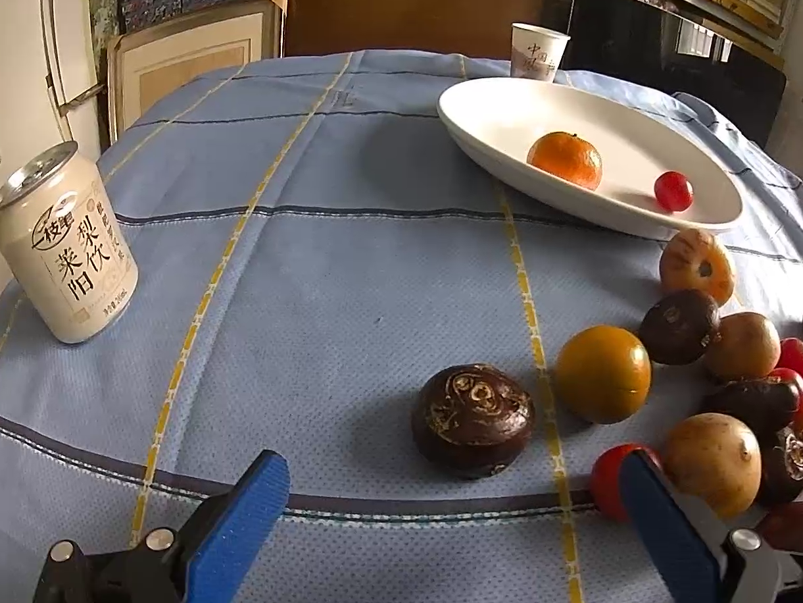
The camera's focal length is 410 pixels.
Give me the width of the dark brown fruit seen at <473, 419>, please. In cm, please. roughly 4.0 cm
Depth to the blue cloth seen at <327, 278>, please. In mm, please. roughly 189 mm
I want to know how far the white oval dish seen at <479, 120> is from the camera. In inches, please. roughly 11.8 in
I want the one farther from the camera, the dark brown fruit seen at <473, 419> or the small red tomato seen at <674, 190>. the small red tomato
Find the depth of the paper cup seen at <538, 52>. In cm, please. roughly 38.3 cm
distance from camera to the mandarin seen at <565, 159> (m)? roughly 0.211 m
